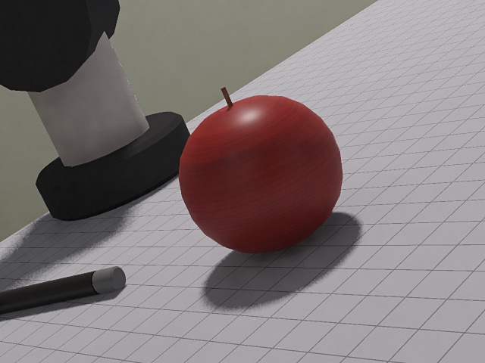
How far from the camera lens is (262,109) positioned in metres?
0.458

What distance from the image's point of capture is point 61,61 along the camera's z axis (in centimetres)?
66.7

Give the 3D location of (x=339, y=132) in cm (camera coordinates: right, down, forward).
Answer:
(6.5, -3.3, 63.7)

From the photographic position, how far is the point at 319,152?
1.490ft

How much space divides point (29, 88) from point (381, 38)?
1.122 ft

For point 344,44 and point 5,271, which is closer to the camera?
point 5,271

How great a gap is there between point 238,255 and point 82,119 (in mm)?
241

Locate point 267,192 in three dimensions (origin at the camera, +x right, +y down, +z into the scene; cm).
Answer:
(1.2, 0.5, 44.3)

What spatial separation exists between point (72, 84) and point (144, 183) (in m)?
0.089

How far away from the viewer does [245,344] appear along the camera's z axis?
401 mm

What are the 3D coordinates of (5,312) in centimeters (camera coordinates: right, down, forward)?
(-14.2, 7.9, 56.7)

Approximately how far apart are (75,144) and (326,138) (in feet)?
0.957

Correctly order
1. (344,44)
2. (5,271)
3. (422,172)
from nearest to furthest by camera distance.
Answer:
(422,172) < (5,271) < (344,44)

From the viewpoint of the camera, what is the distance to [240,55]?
331.7cm

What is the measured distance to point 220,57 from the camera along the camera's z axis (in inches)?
131.20

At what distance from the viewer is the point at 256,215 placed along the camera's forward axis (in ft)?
1.467

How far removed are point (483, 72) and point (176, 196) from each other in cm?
22.3

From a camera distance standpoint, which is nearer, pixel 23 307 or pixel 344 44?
pixel 23 307

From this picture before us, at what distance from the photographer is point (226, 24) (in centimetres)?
328.5

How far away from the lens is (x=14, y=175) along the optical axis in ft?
12.002

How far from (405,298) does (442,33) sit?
446 mm

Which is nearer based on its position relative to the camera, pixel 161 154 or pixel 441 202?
pixel 441 202

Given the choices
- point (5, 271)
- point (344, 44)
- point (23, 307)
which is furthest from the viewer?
point (344, 44)
